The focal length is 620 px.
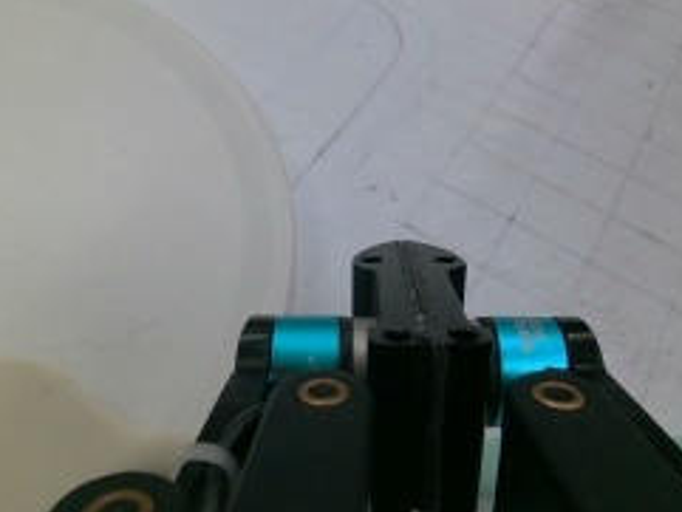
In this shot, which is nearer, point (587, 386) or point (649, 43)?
point (587, 386)

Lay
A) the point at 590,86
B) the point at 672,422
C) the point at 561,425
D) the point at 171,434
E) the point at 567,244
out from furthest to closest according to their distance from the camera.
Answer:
the point at 590,86 > the point at 567,244 > the point at 672,422 > the point at 171,434 > the point at 561,425

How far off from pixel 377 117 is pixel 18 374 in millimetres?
122

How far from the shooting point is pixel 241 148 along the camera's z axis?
161 mm

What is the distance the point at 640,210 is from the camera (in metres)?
0.18

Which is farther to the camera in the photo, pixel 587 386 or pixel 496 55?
pixel 496 55

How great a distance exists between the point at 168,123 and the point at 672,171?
0.15 m

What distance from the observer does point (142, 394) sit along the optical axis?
12.1cm

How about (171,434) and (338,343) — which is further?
(171,434)

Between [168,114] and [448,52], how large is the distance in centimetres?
10.0

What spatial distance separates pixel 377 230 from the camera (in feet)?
0.54

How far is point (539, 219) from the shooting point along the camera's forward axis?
0.569ft

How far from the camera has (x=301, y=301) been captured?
150mm

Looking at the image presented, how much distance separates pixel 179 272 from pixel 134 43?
0.08 m

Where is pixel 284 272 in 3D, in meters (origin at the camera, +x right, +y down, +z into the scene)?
(-0.013, 0.004, 0.141)

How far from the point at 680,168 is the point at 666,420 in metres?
0.09

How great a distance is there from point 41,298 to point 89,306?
1.0 centimetres

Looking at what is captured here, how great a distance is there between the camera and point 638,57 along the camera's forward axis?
0.22 meters

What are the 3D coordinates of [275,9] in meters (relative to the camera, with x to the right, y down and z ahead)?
(-0.022, -0.085, 0.212)

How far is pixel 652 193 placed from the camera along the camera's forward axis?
0.18 metres

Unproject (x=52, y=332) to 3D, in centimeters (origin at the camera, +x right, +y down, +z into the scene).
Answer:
(-6.0, 1.6, 12.6)

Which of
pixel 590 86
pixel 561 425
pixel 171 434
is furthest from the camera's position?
pixel 590 86

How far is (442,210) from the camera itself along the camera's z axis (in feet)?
0.56
